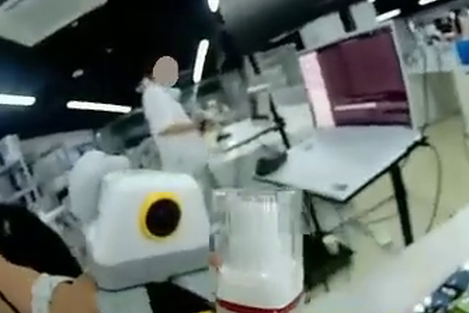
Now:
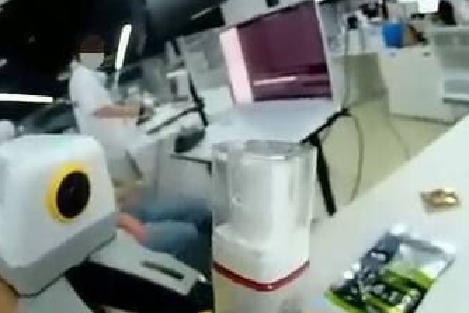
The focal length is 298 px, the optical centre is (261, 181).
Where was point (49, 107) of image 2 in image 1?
[127, 116]
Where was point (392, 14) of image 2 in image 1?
[465, 28]
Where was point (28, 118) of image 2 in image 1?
[106, 126]
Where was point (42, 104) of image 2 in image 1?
[120, 113]
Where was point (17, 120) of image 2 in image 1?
[95, 128]
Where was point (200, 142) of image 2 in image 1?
[282, 166]
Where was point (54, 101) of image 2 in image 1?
[132, 111]
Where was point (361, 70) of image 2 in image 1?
[439, 88]
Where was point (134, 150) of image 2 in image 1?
[213, 166]
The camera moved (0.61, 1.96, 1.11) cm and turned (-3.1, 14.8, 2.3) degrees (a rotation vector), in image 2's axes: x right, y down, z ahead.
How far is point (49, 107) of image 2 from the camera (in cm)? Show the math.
Same point in image 1: (127, 116)
Lens distortion: too large to triangulate
Depth by eye: about 344.8 cm
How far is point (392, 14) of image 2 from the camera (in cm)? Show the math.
Same point in image 1: (465, 28)
Lens distortion: too large to triangulate
Depth by eye: about 362.9 cm
